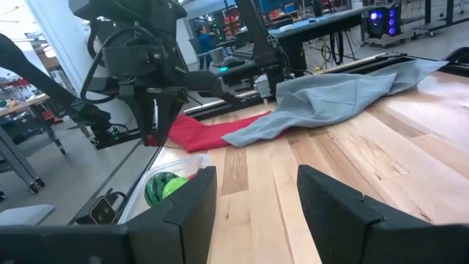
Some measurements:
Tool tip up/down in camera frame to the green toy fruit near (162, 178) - down
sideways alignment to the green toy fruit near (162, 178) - 122 millimeters left
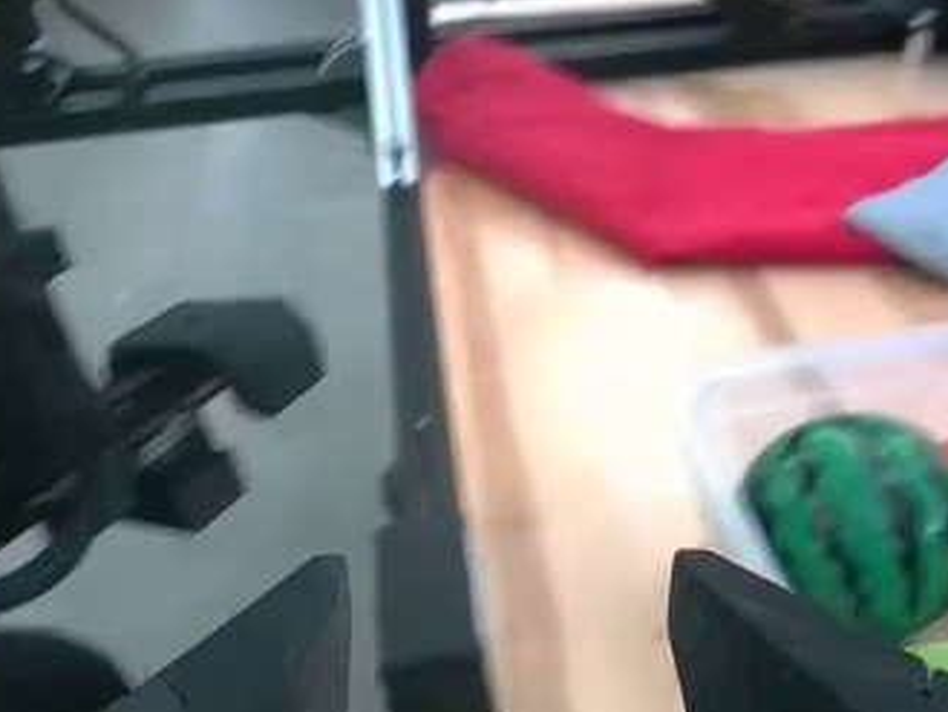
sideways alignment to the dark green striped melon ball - 95 millimeters right
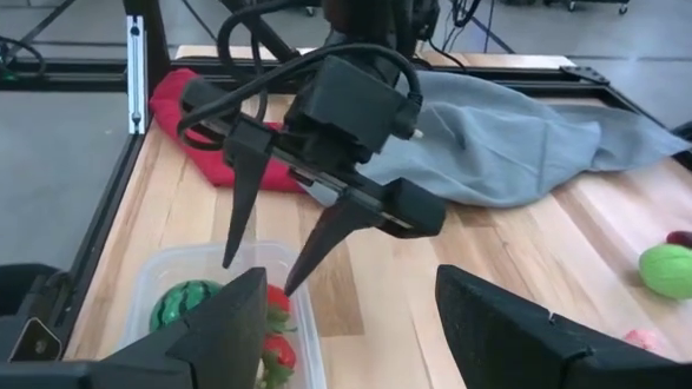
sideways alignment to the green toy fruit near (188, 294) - 96 millimeters left
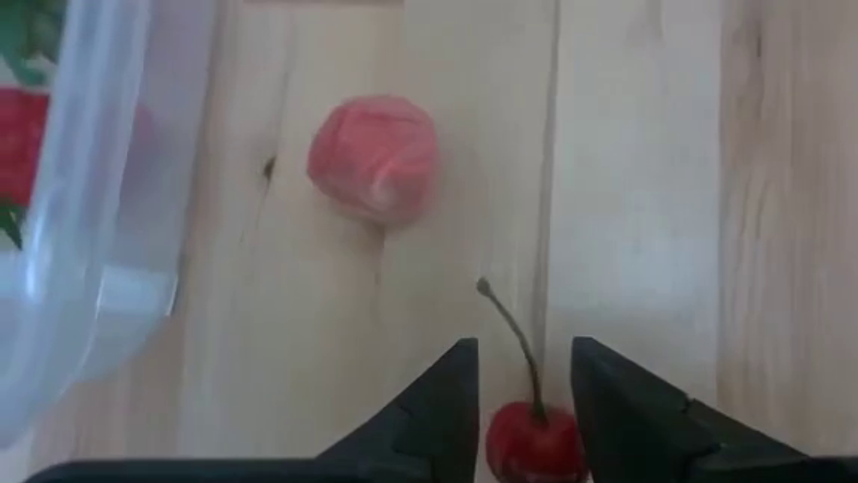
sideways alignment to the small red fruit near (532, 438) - 1 millimeter right
